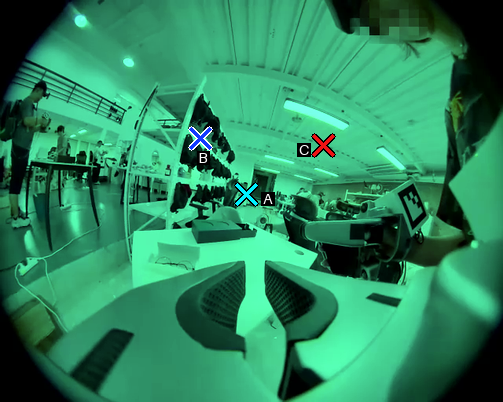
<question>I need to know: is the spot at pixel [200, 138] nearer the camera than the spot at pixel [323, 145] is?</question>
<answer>yes</answer>
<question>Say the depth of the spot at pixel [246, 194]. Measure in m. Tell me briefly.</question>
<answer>Looks like 4.6 m.</answer>
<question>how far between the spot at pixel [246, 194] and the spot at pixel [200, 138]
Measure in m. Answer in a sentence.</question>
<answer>I get 3.2 m.</answer>
